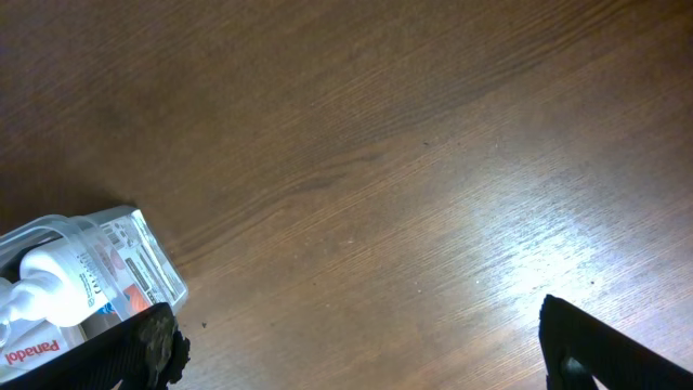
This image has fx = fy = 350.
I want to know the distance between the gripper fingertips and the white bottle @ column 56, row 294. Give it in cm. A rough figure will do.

25

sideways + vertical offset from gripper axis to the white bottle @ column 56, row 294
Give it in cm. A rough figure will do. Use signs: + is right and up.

-20, -9

